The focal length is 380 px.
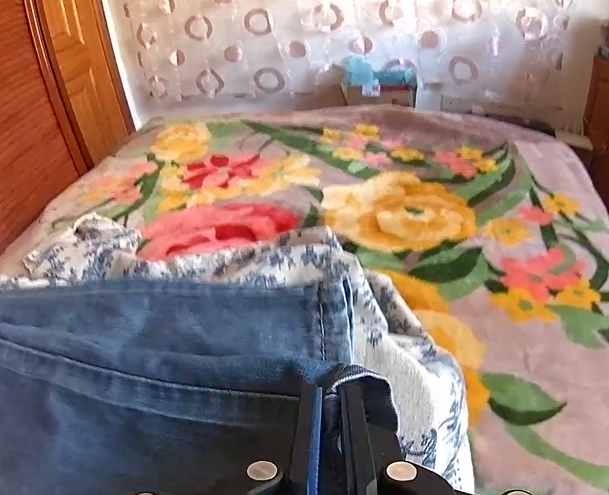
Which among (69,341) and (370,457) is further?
(69,341)

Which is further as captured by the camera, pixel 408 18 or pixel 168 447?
pixel 408 18

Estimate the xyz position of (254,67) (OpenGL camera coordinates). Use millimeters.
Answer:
(-250, 885, -1714)

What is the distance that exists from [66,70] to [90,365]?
193.4 cm

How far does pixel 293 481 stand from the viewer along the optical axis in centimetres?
6.9

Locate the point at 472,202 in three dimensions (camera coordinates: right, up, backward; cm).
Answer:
(33.8, 10.0, -72.5)

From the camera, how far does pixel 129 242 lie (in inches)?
25.91

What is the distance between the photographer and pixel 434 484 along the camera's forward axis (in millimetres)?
64

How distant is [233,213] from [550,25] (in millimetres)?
1530

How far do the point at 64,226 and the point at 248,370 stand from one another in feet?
2.648

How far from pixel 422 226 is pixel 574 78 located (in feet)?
4.545

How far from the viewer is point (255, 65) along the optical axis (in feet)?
5.599

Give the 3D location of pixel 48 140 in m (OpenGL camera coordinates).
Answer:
(-0.807, 0.365, -0.982)

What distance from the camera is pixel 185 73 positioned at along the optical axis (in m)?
1.798

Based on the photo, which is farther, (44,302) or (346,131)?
(346,131)

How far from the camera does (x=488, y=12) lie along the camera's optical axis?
1.258m

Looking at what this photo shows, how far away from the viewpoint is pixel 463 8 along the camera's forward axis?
4.252ft

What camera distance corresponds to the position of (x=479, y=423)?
1.225ft

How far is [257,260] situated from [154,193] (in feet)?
1.796

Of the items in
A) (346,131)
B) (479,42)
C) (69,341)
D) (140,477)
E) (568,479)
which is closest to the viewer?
(140,477)

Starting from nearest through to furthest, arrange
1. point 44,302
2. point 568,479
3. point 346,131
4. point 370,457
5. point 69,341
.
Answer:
point 370,457, point 69,341, point 44,302, point 568,479, point 346,131

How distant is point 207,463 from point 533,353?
0.466 meters

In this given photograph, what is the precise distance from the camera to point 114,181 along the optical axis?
940mm
